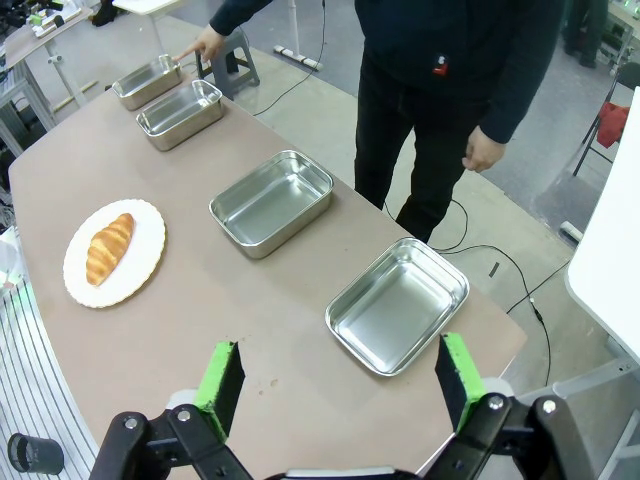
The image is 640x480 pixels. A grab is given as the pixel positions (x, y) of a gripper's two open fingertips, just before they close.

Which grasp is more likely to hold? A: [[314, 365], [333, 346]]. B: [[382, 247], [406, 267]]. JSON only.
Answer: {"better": "B", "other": "misses"}

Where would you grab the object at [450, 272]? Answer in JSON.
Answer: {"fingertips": [[427, 324], [442, 338]]}

